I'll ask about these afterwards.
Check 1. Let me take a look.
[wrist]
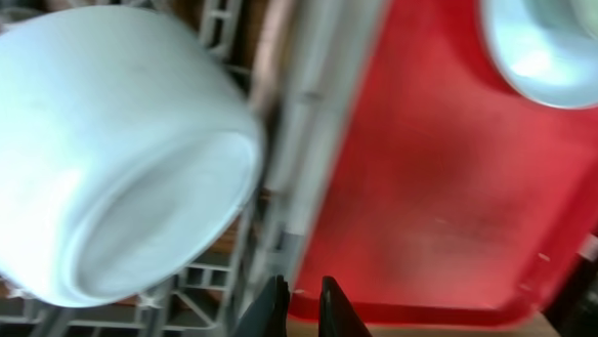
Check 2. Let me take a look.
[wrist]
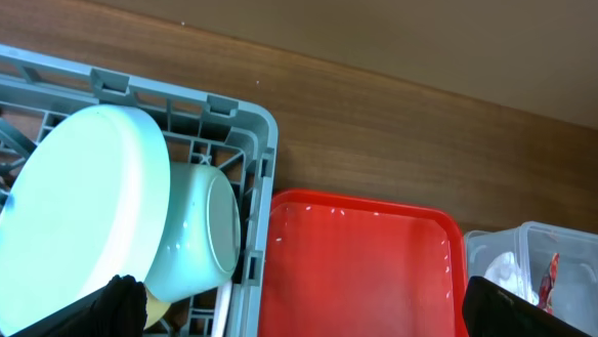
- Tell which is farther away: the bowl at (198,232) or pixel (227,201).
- Pixel (227,201).
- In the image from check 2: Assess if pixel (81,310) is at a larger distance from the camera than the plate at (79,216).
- No.
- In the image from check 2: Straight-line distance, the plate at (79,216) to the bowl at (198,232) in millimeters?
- ~76 mm.
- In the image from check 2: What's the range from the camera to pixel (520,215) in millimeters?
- ~534 mm.
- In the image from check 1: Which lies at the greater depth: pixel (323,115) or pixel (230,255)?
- Pixel (230,255).
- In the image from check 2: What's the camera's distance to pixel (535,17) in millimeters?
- ~390 mm.
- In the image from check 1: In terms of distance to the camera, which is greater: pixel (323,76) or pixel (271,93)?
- Pixel (271,93).
